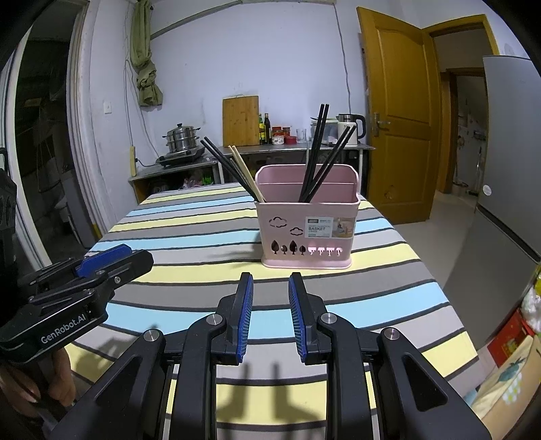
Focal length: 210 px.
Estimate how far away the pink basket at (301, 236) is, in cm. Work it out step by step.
Actual size ≈ 13.4 cm
Opposite edges: (257, 216), (356, 216)
Apparent size = 356 - 257 = 99 px
Distance = focal length · actual size / apparent size = 210 · 13.4 / 99 = 28.4 cm
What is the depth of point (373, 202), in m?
1.55
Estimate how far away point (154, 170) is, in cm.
135.2
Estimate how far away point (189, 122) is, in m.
1.56
